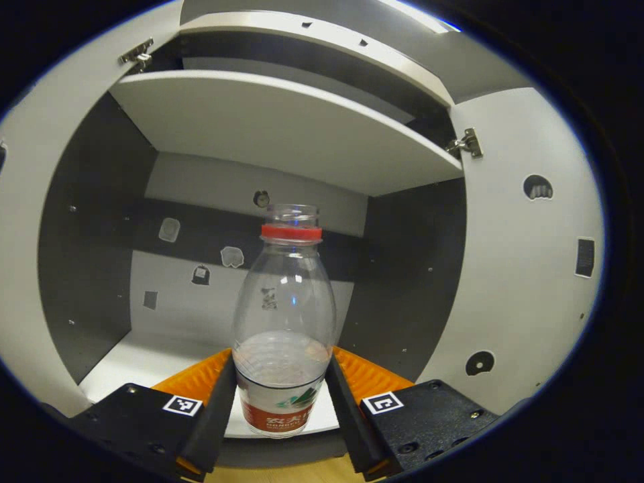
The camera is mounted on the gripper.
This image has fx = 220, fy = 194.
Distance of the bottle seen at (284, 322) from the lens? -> ~0.088m
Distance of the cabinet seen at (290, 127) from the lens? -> ~0.239m
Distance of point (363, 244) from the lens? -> ~0.489m
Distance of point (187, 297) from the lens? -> ~0.341m
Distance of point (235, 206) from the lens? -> ~0.374m
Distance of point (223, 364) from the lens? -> ~0.097m
